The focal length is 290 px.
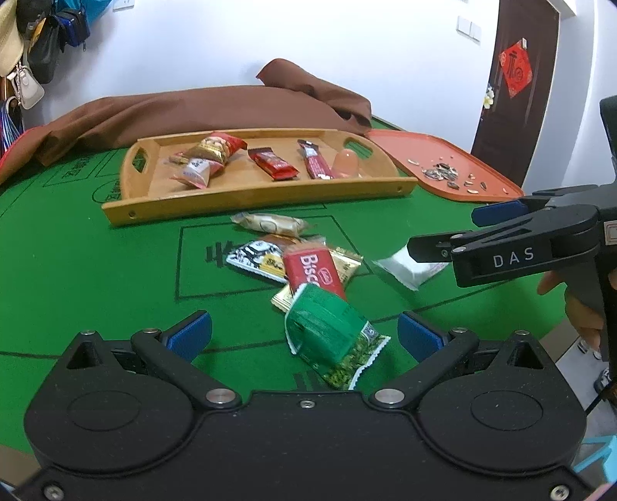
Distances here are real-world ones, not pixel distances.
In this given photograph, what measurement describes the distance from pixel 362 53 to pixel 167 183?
3.301 feet

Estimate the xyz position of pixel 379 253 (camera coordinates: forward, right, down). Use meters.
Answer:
(0.263, 0.067, 0.009)

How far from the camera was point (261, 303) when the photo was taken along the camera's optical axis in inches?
7.74

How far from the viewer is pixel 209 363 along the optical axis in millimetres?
152

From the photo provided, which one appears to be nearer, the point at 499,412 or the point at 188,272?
the point at 499,412

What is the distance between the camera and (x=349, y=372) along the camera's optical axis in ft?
0.477

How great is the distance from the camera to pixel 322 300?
155 millimetres

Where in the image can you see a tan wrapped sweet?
(270, 224)

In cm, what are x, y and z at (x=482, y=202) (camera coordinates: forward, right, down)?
(40.7, 28.8, -6.7)

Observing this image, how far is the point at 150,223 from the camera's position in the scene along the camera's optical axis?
0.261 metres

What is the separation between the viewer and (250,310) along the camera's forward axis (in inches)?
7.54

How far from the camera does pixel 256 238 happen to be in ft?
0.850

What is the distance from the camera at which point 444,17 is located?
0.887 metres

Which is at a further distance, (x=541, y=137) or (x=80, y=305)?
(x=541, y=137)

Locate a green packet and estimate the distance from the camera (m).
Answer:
(332, 335), 0.144 m

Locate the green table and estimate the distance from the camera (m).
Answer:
[96, 270], 0.197 m

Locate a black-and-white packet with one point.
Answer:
(257, 258)

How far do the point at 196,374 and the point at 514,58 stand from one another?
2.216 meters

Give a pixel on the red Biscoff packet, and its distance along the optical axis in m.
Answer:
[312,272], 0.201 m

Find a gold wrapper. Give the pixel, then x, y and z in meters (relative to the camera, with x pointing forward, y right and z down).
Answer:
[347,262], at (0.222, 0.031, 0.015)

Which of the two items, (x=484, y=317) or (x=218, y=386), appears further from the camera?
(x=484, y=317)

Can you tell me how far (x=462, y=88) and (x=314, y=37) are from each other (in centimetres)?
78.3

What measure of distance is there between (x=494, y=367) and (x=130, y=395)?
98 mm
